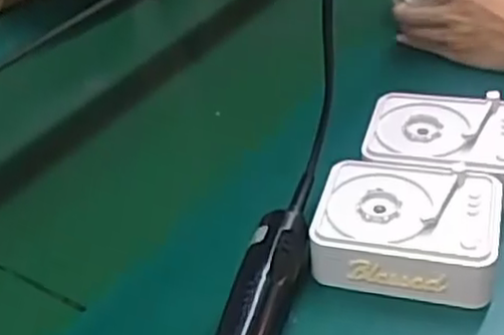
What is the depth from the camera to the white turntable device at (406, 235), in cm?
52.7
